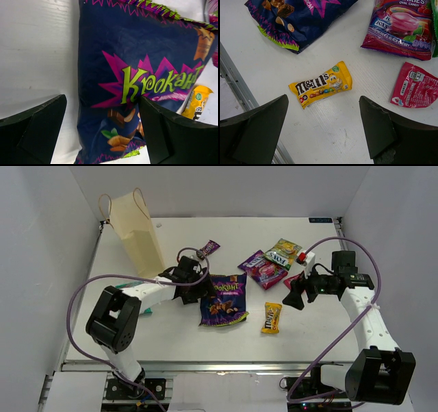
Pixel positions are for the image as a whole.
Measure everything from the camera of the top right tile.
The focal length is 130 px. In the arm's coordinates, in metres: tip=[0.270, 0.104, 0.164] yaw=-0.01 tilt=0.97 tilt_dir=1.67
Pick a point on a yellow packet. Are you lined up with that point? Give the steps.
Yellow packet: at (320, 84)
Where the gripper would land, going straight down: (337, 96)
Gap right in the picture ≈ -0.030 m
Gap up in the picture ≈ 0.026 m
Picture right, in the arm's axes = (cos(yaw), sin(yaw)) = (cos(-0.01), sin(-0.01)) = (1.000, -0.010)
Picture up, in the arm's axes = (-sin(yaw), cos(yaw)) = (0.010, 1.000)
Move = gap right * picture right + gap up * picture up = -0.030 * (1.000, -0.010) + 0.026 * (0.010, 1.000) = (-0.030, 0.026) m
Goal = tip + move = (0.270, 0.104) + (-0.030, 0.026) = (0.240, 0.130) m
Length of the move = sqrt((-0.030)^2 + 0.026^2) = 0.040 m
Lined up (within 0.02 m)? 0.040 >= 0.02, so no
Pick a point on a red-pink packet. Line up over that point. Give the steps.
Red-pink packet: at (415, 85)
Where the gripper would land, going straight down: (337, 96)
Gap right in the picture ≈ 0.159 m
Gap up in the picture ≈ 0.025 m
Picture right, in the arm's axes = (cos(yaw), sin(yaw)) = (cos(-0.01), sin(-0.01)) = (1.000, -0.010)
Picture up, in the arm's axes = (-sin(yaw), cos(yaw)) = (0.010, 1.000)
Move = gap right * picture right + gap up * picture up = 0.159 * (1.000, -0.010) + 0.025 * (0.010, 1.000) = (0.159, 0.023) m
Goal = tip + move = (0.270, 0.104) + (0.159, 0.023) = (0.429, 0.127) m
Length of the move = sqrt(0.159^2 + 0.023^2) = 0.161 m
Lined up to begin with (within 0.02 m)? 0.161 >= 0.02, so no
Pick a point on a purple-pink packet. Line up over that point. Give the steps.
Purple-pink packet: at (401, 27)
Where the gripper would land, going straight down: (337, 96)
Gap right in the picture ≈ 0.124 m
Gap up in the picture ≈ 0.131 m
Picture right, in the arm's axes = (cos(yaw), sin(yaw)) = (cos(-0.01), sin(-0.01)) = (1.000, -0.010)
Picture up, in the arm's axes = (-sin(yaw), cos(yaw)) = (0.010, 1.000)
Move = gap right * picture right + gap up * picture up = 0.124 * (1.000, -0.010) + 0.131 * (0.010, 1.000) = (0.125, 0.130) m
Goal = tip + move = (0.270, 0.104) + (0.125, 0.130) = (0.395, 0.234) m
Length of the move = sqrt(0.125^2 + 0.130^2) = 0.180 m
Lined up to begin with (within 0.02 m)? 0.180 >= 0.02, so no
